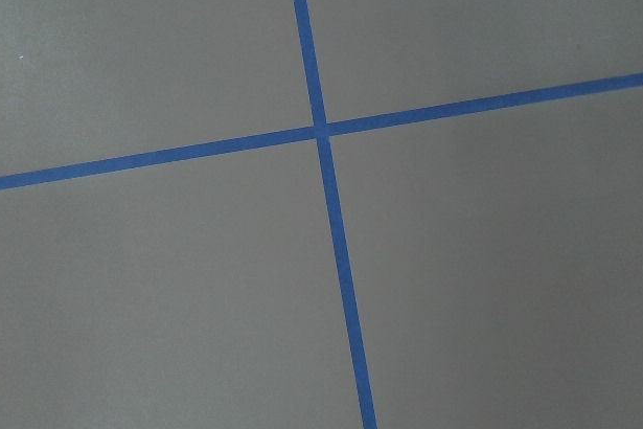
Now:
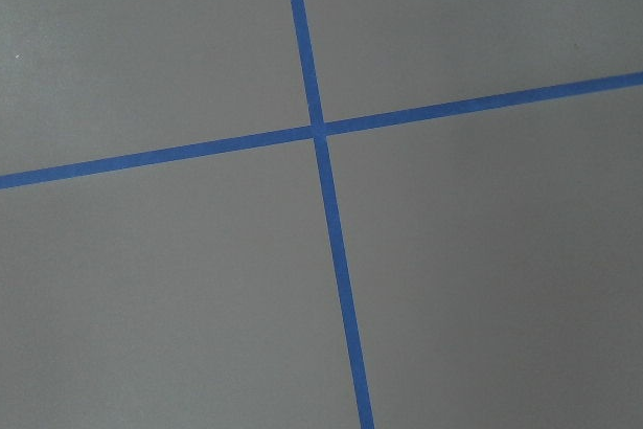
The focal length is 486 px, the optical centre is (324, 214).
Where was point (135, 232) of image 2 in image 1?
[138, 232]
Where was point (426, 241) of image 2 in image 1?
[428, 241]
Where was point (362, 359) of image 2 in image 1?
[364, 359]
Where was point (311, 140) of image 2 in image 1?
[313, 141]
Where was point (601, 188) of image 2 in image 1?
[604, 189]
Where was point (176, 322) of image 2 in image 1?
[179, 322]
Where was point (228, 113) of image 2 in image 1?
[231, 114]
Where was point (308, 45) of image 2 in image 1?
[311, 46]
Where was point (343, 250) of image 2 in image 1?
[346, 250]
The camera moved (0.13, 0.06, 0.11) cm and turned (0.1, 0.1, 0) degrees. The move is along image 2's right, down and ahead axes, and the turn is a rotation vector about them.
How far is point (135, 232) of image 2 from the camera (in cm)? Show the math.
Match in image 1: (138, 232)
Lens distortion: small
With the camera's turn undone = (138, 232) rotated by (-0.1, -0.1, 0) degrees = (137, 233)
Disparity in x = 137 - 135 = 2 px, too small to triangulate
Estimated depth ≈ 36.4 cm
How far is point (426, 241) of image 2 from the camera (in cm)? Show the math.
Match in image 1: (428, 241)
Lens distortion: small
With the camera's turn undone = (428, 241) rotated by (-0.1, -0.1, 0) degrees = (427, 242)
Disparity in x = 427 - 426 = 1 px, too small to triangulate
Estimated depth ≈ 36.3 cm
